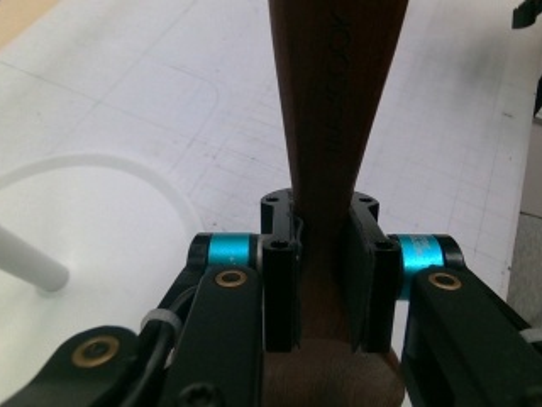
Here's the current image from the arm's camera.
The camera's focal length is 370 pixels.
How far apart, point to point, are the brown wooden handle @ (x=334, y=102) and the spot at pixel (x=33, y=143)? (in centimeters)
Approximately 32.4cm
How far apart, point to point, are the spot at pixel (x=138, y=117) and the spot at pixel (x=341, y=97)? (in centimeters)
Approximately 29.7cm
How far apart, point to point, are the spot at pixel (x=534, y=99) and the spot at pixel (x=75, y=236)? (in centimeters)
Approximately 43.4cm
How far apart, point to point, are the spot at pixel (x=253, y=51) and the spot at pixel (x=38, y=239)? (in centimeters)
Approximately 26.3cm
